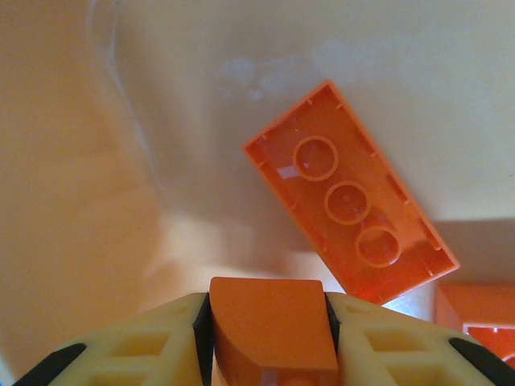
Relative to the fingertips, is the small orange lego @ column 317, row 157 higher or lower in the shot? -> higher
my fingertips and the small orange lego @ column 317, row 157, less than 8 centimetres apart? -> yes
